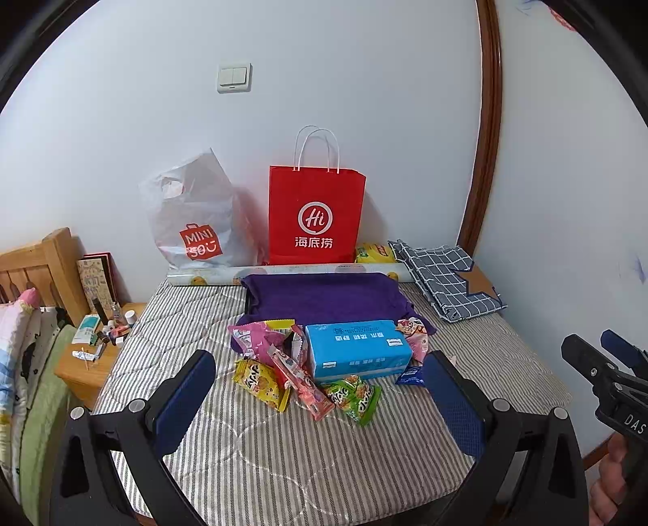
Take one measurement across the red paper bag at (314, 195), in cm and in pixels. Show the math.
Actual span ≈ 22.6 cm
Edges: (269, 195), (363, 197)
Apparent span = √((363 − 269)² + (197 − 195)²) = 94 px
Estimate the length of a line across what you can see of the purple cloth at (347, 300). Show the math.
Actual span ≈ 34.6 cm
Edges: (249, 296), (412, 304)
Apparent span = √((412 − 249)² + (304 − 296)²) = 163 px
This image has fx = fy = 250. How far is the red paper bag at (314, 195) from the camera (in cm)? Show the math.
Distance from the camera = focal length × actual span ÷ apparent span = 250 × 22.6 ÷ 94 = 60.1 cm
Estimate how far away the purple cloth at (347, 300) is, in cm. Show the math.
Distance from the camera = focal length × actual span ÷ apparent span = 250 × 34.6 ÷ 163 = 53.1 cm
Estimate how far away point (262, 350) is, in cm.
33.8
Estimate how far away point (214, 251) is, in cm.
55.5
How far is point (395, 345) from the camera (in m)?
0.361
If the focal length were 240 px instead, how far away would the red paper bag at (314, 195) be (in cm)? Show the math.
Distance from the camera = focal length × actual span ÷ apparent span = 240 × 22.6 ÷ 94 = 57.7 cm
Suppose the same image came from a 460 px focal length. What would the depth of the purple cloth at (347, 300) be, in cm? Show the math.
Distance from the camera = focal length × actual span ÷ apparent span = 460 × 34.6 ÷ 163 = 97.6 cm
